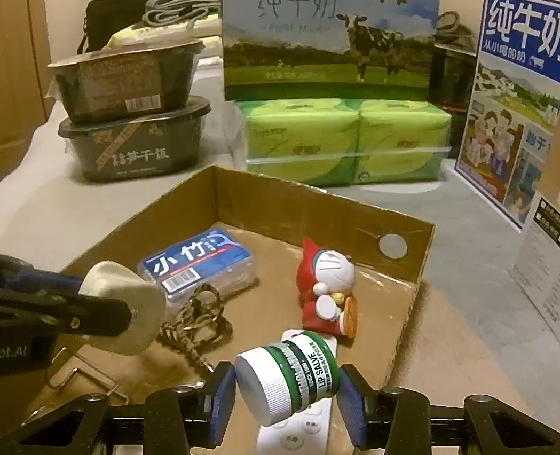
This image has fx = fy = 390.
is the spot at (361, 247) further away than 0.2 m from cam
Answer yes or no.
yes
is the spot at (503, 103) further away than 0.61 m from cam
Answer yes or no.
no
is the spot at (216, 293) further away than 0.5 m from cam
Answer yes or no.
no
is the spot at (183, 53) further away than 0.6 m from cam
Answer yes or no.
no
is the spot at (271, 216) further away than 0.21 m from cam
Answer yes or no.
yes
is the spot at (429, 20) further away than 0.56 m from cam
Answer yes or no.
no
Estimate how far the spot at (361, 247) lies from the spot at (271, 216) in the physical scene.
0.087 m
